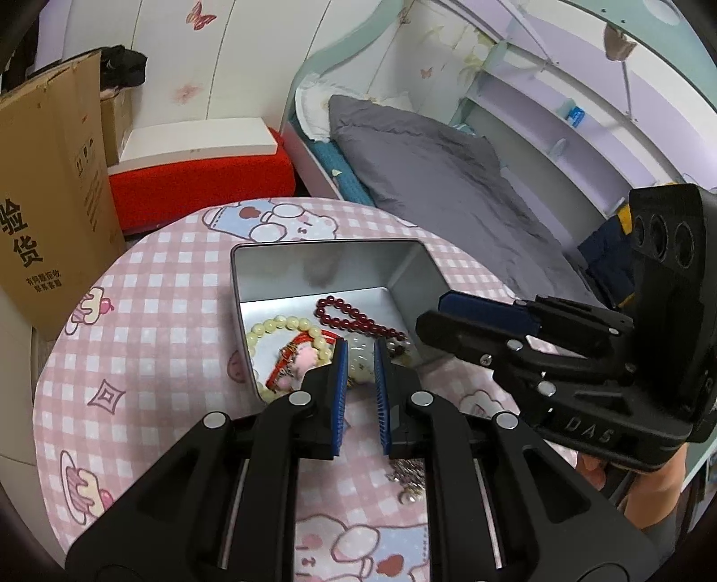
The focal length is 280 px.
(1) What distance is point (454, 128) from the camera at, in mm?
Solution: Maybe 1300 millimetres.
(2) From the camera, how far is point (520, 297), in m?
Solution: It's 0.716 metres away.
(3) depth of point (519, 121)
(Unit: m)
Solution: Estimated at 1.260 metres.
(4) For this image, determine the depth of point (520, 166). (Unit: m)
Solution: I'd say 1.384 metres.
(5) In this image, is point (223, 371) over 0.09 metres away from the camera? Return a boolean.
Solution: true
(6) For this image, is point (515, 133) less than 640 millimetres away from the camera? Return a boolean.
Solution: false
